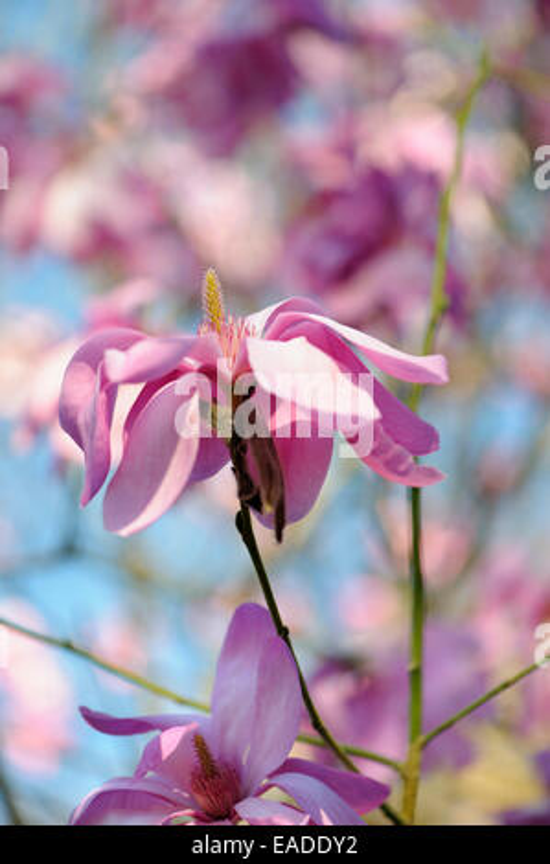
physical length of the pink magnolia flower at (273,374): 17.4 cm
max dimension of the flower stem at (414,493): 39.0 cm
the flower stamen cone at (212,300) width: 0.9 cm
